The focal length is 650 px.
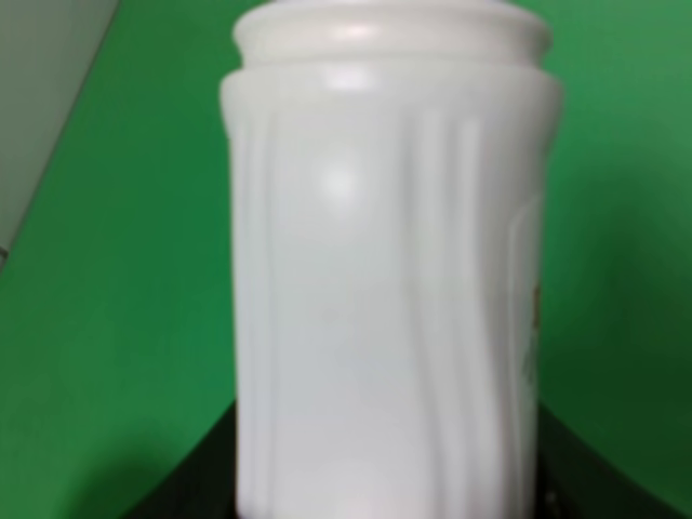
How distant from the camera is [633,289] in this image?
0.262 meters

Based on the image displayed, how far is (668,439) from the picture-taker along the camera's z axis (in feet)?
0.773

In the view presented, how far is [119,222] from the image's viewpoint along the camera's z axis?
14.99 inches

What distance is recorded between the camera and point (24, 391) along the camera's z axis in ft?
1.153

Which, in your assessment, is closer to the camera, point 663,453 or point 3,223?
point 663,453

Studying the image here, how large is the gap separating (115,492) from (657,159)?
11.16 inches

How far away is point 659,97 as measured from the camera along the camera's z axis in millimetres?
292

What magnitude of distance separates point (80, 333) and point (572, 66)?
28.6 centimetres

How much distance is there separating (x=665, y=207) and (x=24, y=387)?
326 millimetres

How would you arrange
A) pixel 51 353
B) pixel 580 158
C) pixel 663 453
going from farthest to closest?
1. pixel 51 353
2. pixel 580 158
3. pixel 663 453

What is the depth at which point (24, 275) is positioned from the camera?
39.0 centimetres

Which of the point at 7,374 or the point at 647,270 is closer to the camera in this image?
the point at 647,270

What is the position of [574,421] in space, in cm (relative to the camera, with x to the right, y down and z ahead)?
(8.4, 5.9, 24.8)

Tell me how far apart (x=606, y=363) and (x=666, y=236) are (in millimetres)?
59

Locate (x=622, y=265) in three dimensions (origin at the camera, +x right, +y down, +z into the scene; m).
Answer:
(0.110, 0.001, 0.268)

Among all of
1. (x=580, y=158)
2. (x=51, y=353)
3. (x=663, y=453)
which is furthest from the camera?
(x=51, y=353)

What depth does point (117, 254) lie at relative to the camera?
0.371 metres

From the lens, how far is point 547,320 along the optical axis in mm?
268

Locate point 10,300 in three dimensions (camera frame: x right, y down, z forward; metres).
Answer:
(-0.198, 0.021, 0.385)

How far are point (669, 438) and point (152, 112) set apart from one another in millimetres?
334

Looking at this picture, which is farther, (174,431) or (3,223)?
(3,223)

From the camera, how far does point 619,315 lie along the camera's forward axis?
26.0cm

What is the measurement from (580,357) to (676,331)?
36 mm
